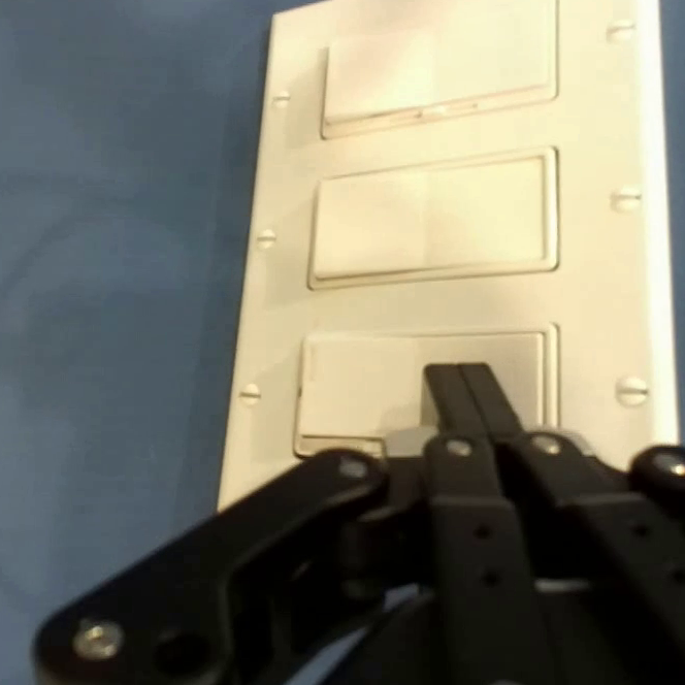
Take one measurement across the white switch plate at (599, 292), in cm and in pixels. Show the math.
Real size ~ 10.8 cm
Opposite edges: (249, 235), (666, 216)
Apparent size = sqrt((666 - 249)**2 + (235 - 216)**2) = 417 px
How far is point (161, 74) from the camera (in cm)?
26.5
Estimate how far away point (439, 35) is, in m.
0.207
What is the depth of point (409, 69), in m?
0.208
